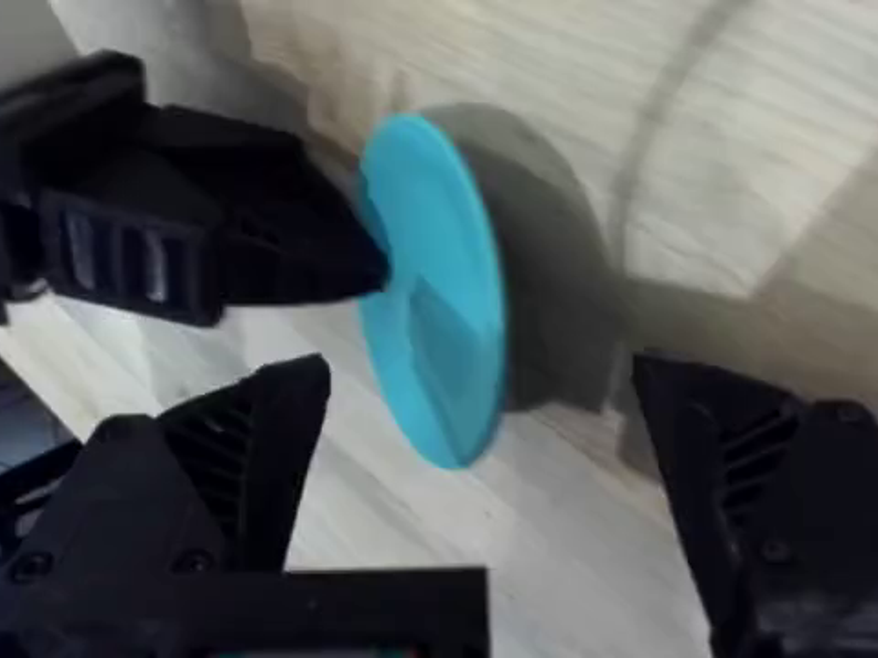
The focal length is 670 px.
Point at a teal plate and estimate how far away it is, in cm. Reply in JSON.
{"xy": [434, 318], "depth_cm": 22.0}
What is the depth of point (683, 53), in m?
0.172
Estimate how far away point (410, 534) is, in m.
0.317
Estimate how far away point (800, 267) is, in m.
0.174
